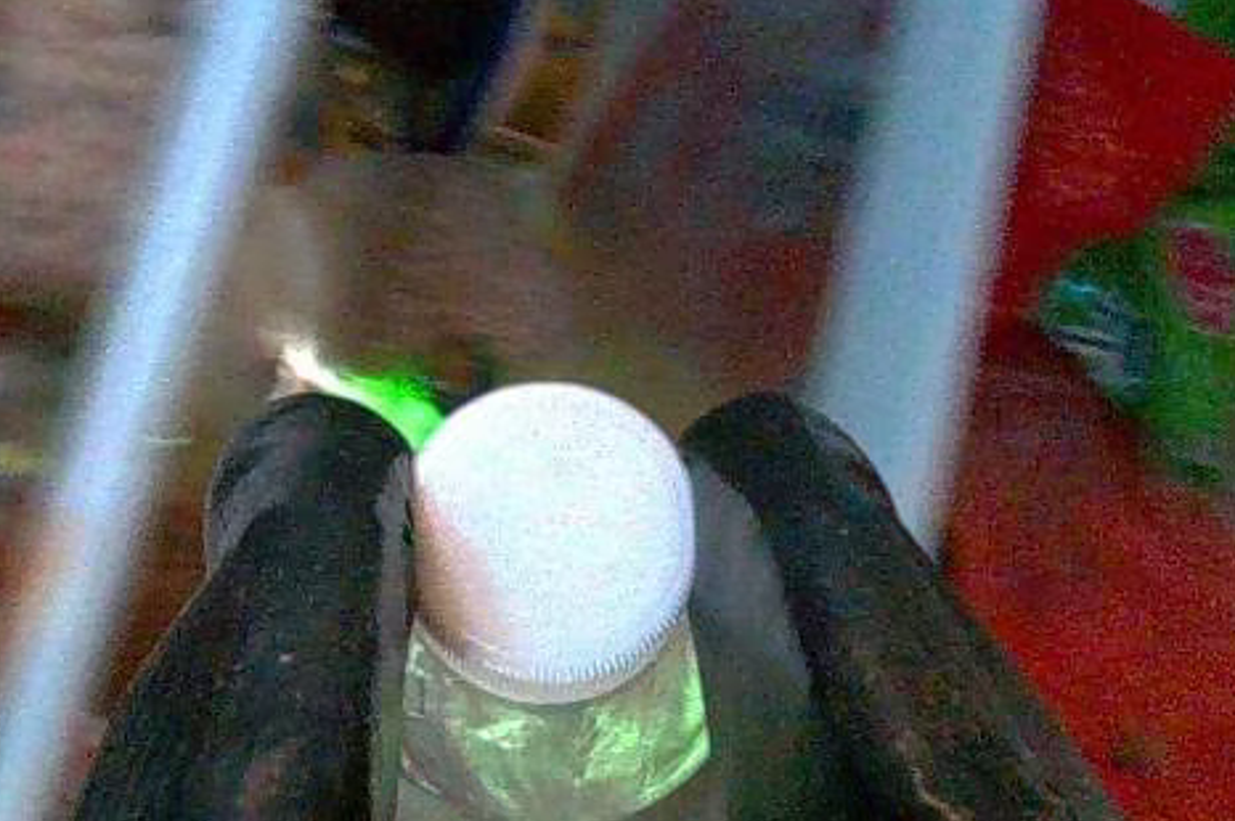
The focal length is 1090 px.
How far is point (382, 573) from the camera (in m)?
0.074
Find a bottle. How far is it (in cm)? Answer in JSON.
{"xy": [552, 695], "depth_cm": 9.0}
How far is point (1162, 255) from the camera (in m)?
0.327
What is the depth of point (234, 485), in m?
0.086
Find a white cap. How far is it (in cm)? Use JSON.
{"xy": [552, 496], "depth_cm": 9.3}
